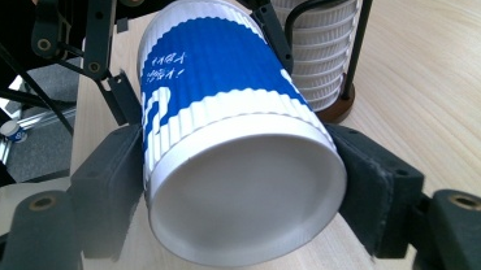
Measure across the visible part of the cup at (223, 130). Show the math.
Real span ≈ 5.0 cm
Edges: (143, 135), (321, 125)
Span in pixels = √((321 − 143)² + (135 − 125)²) = 178 px
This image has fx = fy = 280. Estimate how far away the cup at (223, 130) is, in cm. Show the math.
Distance from the camera = focal length × real span ÷ span in pixels = 280 × 5.0 ÷ 178 = 7.9 cm
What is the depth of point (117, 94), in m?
0.134
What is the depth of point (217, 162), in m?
0.069
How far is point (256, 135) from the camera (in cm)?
6.5
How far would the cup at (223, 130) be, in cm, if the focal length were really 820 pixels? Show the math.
Distance from the camera = focal length × real span ÷ span in pixels = 820 × 5.0 ÷ 178 = 23.0 cm
